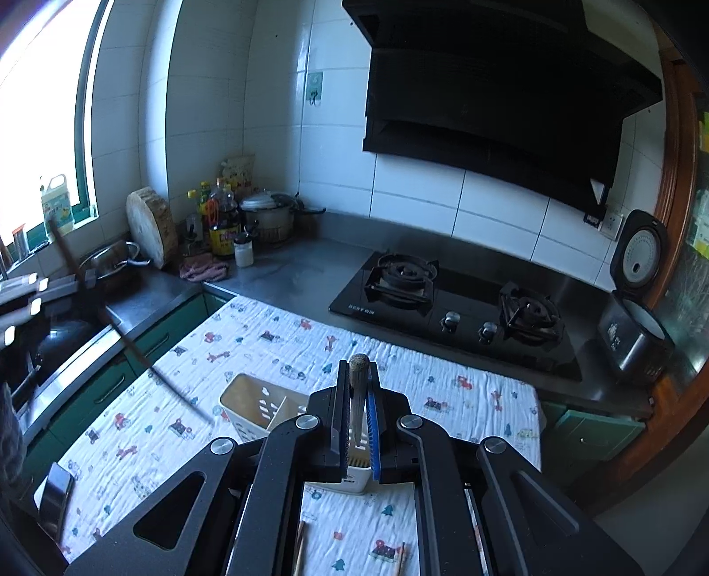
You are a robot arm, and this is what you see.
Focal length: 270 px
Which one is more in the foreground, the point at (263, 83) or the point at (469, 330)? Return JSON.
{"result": "point at (469, 330)"}
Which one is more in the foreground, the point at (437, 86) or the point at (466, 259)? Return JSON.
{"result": "point at (437, 86)"}
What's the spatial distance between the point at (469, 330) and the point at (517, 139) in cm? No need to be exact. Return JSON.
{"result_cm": 62}
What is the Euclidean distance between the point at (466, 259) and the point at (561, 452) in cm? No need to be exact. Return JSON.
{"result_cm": 77}
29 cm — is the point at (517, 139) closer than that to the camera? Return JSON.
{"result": false}
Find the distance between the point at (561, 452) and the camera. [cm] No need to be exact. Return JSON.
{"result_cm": 56}
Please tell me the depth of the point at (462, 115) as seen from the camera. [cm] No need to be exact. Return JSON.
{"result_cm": 66}
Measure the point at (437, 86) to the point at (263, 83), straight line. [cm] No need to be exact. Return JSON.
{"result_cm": 76}
